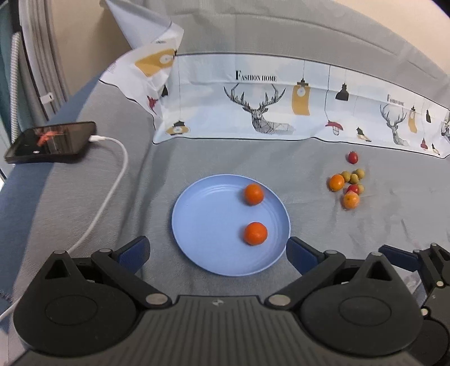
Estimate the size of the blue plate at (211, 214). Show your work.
Physical size ≈ 19.6 cm
Endpoints: (171, 225), (290, 225)
Apparent size = 290 − 171 = 119 px
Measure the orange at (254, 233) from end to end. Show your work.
Physical size ≈ 3.8 cm
Endpoints: (243, 233), (267, 233)
Apparent size = 267 − 243 = 24 px
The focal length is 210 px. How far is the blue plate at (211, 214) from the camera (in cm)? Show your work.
Depth = focal length × physical size / apparent size = 210 × 19.6 / 119 = 34.6 cm
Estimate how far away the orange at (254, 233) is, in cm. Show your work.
Depth = focal length × physical size / apparent size = 210 × 3.8 / 24 = 33.2 cm
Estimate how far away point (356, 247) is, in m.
0.331
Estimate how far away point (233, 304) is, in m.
0.059
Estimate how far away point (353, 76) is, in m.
0.535
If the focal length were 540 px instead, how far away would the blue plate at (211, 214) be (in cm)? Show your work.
Depth = focal length × physical size / apparent size = 540 × 19.6 / 119 = 88.9 cm
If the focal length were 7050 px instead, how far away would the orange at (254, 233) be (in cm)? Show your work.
Depth = focal length × physical size / apparent size = 7050 × 3.8 / 24 = 1116.2 cm
